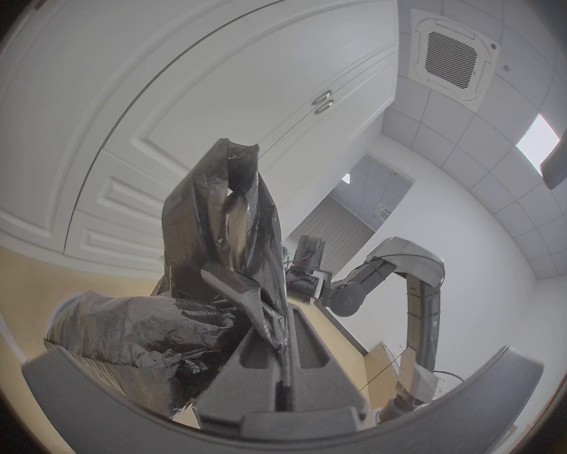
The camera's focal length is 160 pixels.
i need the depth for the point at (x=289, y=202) Approximately 89.1 cm.
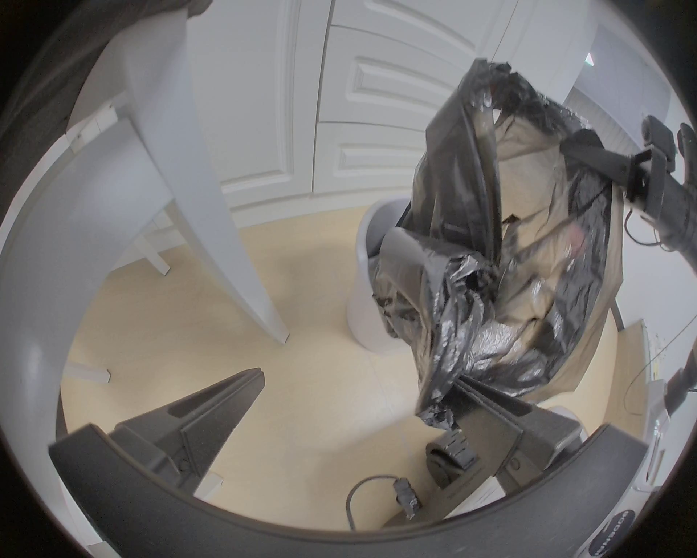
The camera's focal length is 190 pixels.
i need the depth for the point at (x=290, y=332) Approximately 37.4 cm.
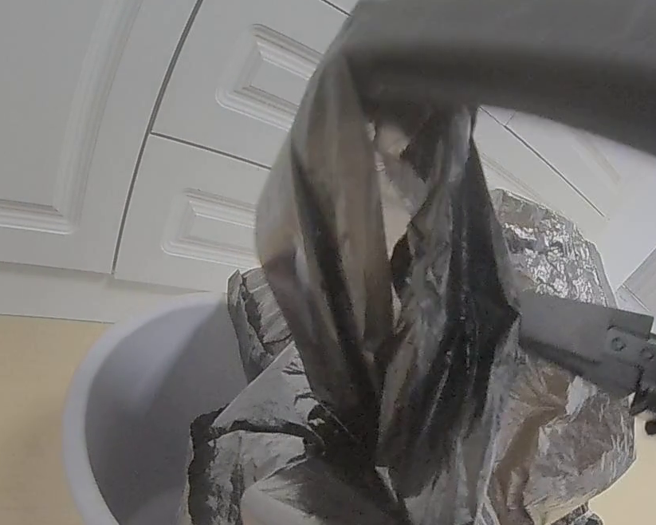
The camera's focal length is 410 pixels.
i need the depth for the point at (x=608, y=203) Approximately 72.0 cm.
